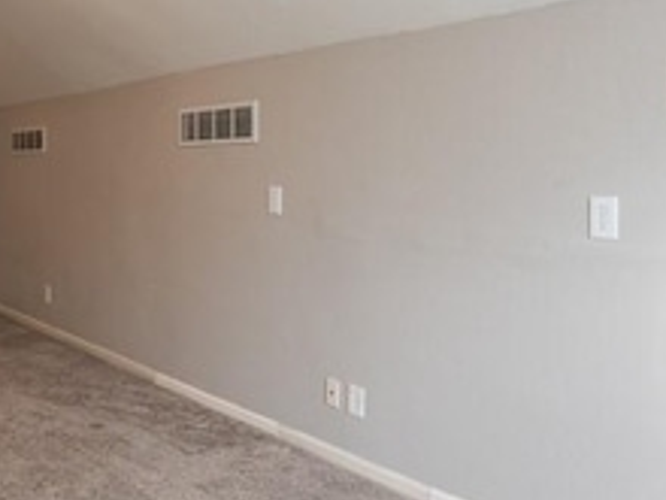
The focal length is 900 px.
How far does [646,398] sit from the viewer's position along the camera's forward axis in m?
2.95

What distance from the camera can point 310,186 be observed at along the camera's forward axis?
13.2ft

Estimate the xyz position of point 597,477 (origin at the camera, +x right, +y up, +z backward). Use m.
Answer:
(0.75, -0.68, -3.06)

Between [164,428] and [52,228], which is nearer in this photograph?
[164,428]

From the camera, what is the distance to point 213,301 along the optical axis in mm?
4645

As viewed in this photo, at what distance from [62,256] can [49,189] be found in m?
0.52

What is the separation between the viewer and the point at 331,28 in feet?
12.3

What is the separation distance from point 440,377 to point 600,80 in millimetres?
1186

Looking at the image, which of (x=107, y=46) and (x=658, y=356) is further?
(x=107, y=46)

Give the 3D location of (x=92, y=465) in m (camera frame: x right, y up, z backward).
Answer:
(-0.99, -0.89, -3.64)

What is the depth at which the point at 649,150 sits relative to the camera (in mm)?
2889

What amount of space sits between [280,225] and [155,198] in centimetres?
118

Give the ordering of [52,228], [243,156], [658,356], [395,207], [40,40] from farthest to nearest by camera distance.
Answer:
[52,228], [40,40], [243,156], [395,207], [658,356]

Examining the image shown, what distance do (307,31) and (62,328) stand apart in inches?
128

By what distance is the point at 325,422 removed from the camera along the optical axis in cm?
400

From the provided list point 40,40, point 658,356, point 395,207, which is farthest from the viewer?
point 40,40

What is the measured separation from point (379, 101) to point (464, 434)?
4.21ft

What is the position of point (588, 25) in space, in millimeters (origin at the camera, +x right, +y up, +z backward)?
(740, 689, -2998)

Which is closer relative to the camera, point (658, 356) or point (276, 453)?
point (658, 356)

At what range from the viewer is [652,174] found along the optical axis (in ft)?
9.49

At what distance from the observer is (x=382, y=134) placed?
145 inches

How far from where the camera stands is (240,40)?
414 centimetres

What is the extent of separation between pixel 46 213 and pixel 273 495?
3523 millimetres
